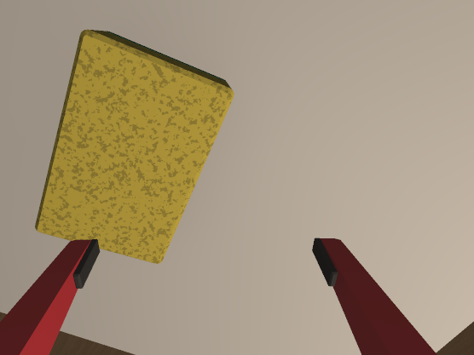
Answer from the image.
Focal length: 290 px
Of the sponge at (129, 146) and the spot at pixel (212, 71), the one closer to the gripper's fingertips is the sponge at (129, 146).
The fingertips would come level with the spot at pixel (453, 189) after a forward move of 2.8 inches.
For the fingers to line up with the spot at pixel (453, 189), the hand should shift 6.0 inches right.
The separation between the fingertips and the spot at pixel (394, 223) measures 5.7 inches.
